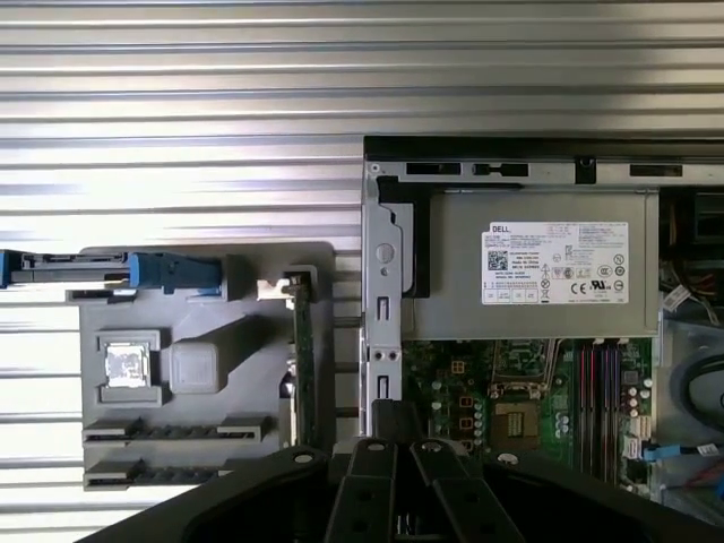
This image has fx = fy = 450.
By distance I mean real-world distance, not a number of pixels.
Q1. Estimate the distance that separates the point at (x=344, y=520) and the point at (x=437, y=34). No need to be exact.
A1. It comes to 40 cm.

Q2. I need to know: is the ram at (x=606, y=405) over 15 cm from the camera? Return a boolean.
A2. true

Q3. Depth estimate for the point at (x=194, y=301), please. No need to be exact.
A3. It's roughly 35 cm from the lens.

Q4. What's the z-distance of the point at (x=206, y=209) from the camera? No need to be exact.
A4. Looks like 38 cm.

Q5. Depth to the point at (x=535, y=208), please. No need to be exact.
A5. Around 23 cm.

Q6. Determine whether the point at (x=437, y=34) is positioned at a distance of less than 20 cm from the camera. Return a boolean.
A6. false

